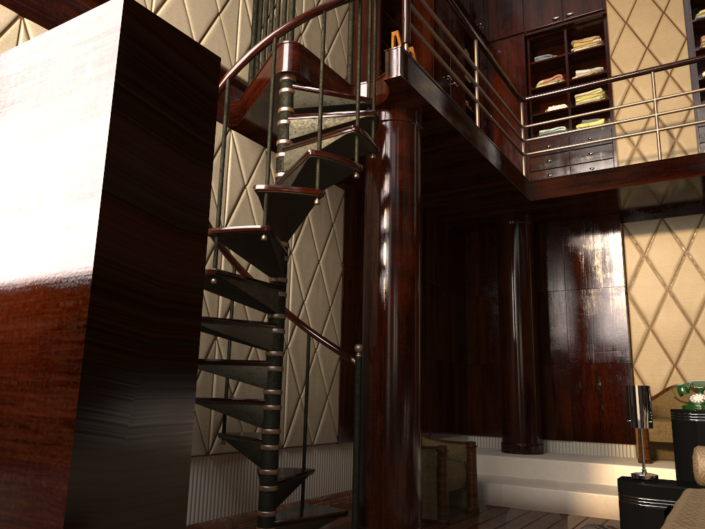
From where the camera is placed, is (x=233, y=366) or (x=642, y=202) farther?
(x=642, y=202)

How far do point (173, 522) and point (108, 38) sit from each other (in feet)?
3.54

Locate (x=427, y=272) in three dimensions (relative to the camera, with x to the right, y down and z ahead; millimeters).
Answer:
(610, 64, 4939)

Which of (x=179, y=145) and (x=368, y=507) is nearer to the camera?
(x=179, y=145)

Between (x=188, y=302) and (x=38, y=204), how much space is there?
0.40 m

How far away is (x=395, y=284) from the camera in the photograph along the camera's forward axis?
10.1 ft

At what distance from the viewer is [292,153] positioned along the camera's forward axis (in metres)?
2.86

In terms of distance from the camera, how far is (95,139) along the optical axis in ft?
4.30

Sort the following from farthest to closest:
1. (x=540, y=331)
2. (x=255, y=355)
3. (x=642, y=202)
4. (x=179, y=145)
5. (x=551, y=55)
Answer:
(x=551, y=55)
(x=540, y=331)
(x=642, y=202)
(x=255, y=355)
(x=179, y=145)

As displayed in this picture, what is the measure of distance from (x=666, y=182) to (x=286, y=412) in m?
3.05

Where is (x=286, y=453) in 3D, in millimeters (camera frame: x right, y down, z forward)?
(-394, 1120, 3617)

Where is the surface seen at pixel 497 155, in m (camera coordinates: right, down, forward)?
(0.99, -0.74, 4.16)

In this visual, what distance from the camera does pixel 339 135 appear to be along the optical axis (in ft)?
8.84

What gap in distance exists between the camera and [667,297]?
4792mm

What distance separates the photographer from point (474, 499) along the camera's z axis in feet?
12.4

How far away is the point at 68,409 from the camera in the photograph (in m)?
1.18

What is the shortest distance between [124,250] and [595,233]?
4550 millimetres

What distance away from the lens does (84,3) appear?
281 cm

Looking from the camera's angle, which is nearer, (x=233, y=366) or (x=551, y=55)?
(x=233, y=366)

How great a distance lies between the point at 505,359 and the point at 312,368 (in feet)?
5.92

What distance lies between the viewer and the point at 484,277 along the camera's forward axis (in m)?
5.53

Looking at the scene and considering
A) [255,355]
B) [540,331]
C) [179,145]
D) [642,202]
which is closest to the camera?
[179,145]

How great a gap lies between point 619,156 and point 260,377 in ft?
12.9
